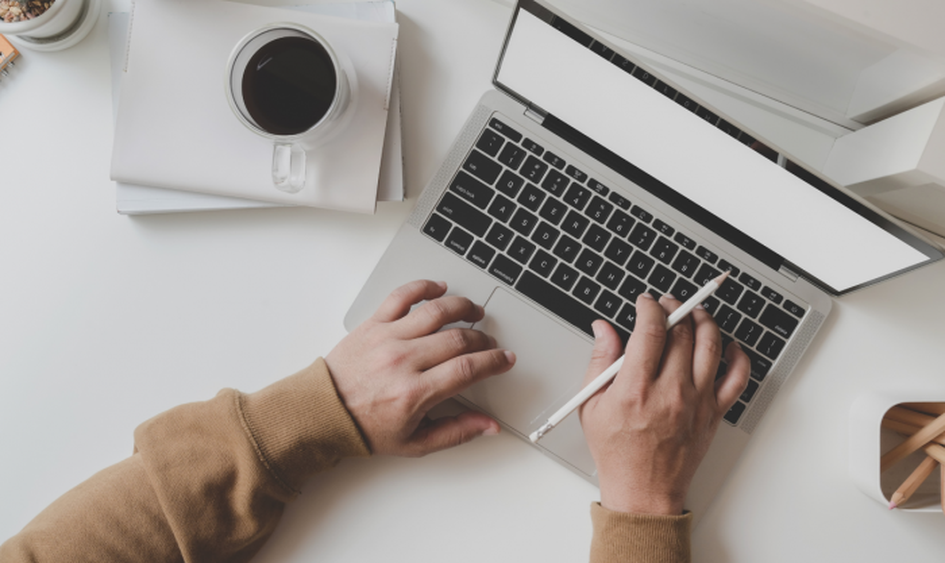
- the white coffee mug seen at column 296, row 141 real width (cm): 9
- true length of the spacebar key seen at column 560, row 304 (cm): 9
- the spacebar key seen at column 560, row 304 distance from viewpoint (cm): 48
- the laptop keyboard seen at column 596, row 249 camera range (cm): 48
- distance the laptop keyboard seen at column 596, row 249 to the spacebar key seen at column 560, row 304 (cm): 5
